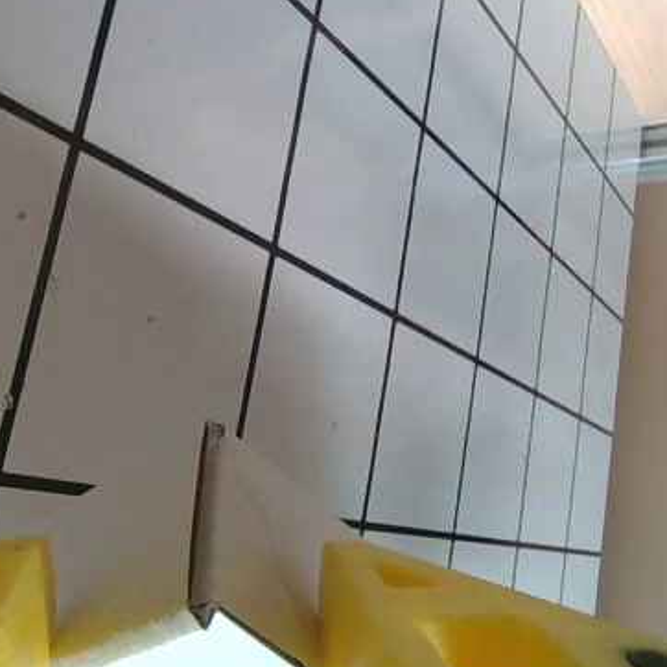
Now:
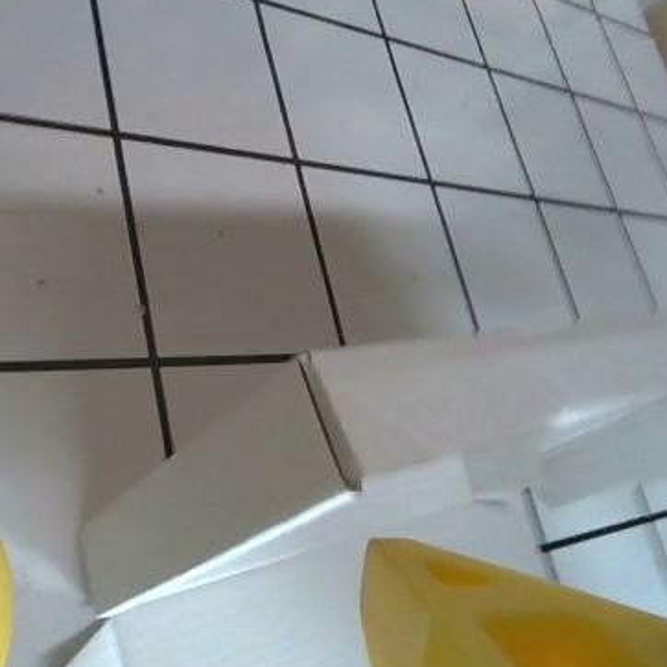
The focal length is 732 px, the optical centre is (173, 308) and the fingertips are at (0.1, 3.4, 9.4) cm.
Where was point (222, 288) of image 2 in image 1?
[120, 392]
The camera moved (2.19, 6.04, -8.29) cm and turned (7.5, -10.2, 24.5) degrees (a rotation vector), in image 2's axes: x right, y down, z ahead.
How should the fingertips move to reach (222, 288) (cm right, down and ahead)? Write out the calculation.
In image 1: (120, 392)
Lens distortion: small
With the camera's turn undone = (120, 392) rotated by (-7.5, 10.2, -24.5) degrees = (309, 476)
Disparity in y = 476 - 288 = 188 px
Pixels from centre = 476 - 308 = 168 px
Depth = (focal length * move down - pixels from centre * move ahead) / disparity = (732 * 6.04 - 168 * (-8.29)) / 188 = (4421.28 - (-1392.72)) / 188 = 5814 / 188 = 30.9 cm
Right of the camera = (x - centre x) * depth / focal length = (222 - 173) * 30.9 / 732 = 2.1 cm
Down from the camera = (y - centre y) * depth / focal length = (288 - 308) * 30.9 / 732 = -0.8 cm
Offset = (right, down, depth) - fingertips = (2.1, -0.8, 30.9) - (0.1, 3.4, 9.4) = (2.0, -4.2, 21.5) cm
Would closing now pinch that exact spot? no
